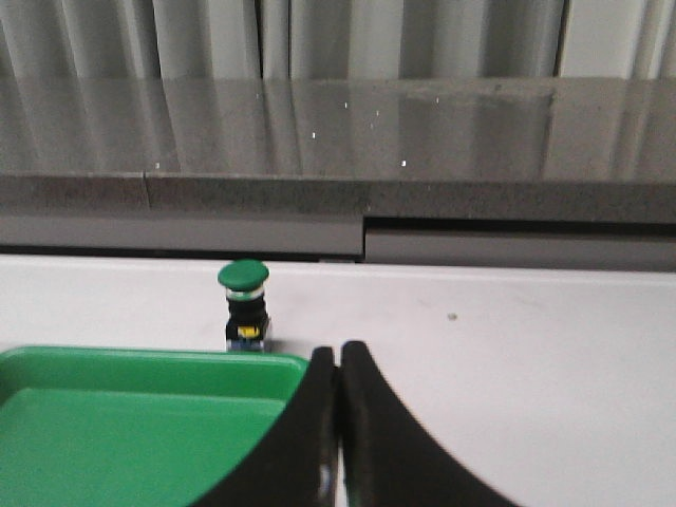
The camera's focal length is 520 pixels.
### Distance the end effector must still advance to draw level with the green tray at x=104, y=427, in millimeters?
For the fingertips to be even with the green tray, the arm must advance 190 millimeters.

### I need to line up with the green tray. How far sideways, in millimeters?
The left-right offset of the green tray with respect to the end effector is 161 millimeters to the left.

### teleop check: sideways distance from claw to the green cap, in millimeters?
The off-center distance of the green cap from the gripper centerline is 71 millimeters to the left.

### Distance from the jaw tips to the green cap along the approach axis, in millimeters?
Depth-wise, along the approach, the green cap lies in front of the fingers by 254 millimeters.

